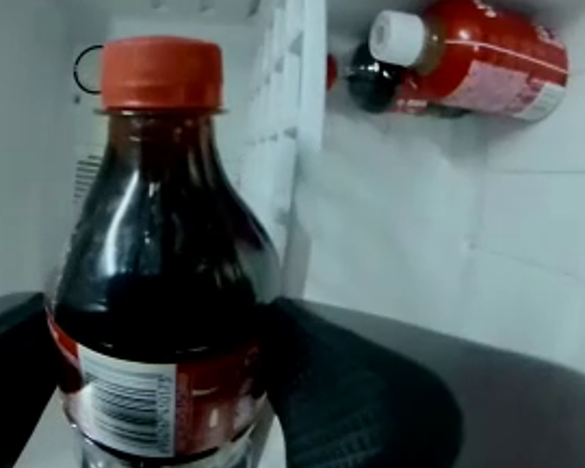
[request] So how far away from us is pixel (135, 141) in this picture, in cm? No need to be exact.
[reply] 6 cm
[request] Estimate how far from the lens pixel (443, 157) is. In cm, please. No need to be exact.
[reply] 33 cm
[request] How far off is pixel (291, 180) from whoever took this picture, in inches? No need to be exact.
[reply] 5 in
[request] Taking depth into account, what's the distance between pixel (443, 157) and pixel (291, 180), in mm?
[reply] 262 mm
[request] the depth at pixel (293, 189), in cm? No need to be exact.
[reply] 12 cm
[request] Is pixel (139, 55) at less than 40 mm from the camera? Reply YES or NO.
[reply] NO
